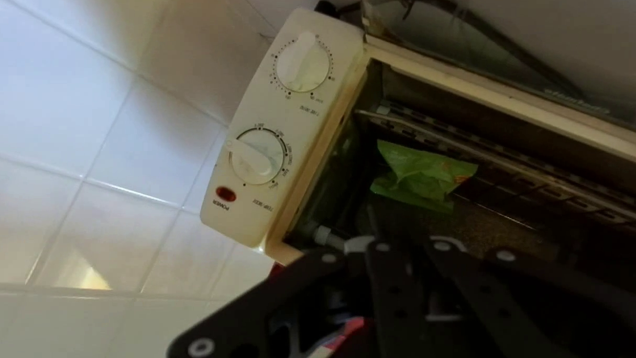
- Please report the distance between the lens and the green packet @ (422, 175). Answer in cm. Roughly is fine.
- Around 34 cm
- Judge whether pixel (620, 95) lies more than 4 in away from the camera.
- Yep
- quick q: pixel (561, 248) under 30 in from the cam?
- Yep
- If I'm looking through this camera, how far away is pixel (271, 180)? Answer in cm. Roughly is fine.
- Around 27 cm
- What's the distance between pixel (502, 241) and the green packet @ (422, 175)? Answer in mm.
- Around 189 mm
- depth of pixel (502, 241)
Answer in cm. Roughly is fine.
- Around 46 cm
